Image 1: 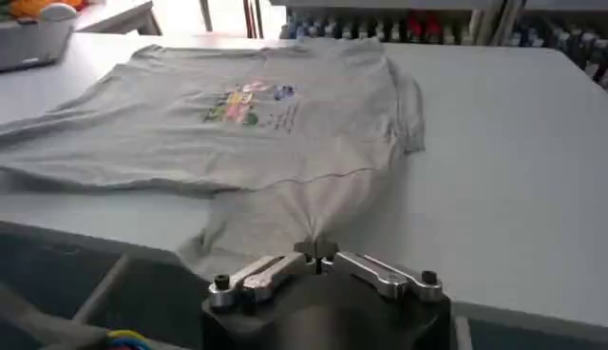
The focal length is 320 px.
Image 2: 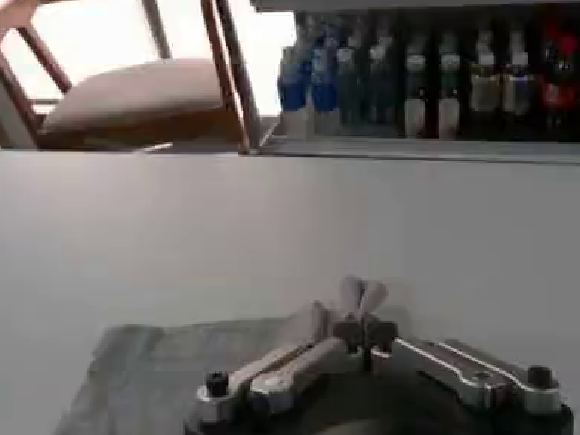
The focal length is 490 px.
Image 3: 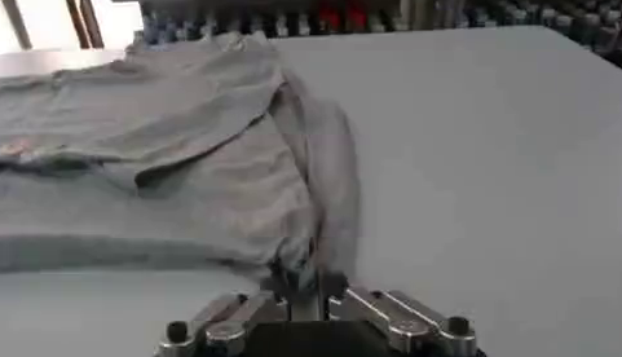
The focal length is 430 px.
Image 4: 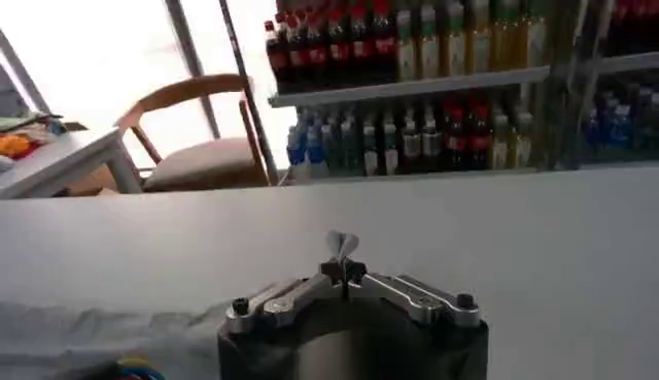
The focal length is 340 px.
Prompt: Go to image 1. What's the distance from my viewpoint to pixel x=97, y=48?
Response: 75.1 cm

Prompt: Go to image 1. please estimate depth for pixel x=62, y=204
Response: 35.8 cm

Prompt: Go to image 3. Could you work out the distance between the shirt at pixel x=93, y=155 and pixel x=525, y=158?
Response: 33.3 cm

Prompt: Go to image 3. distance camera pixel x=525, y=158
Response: 33.4 cm

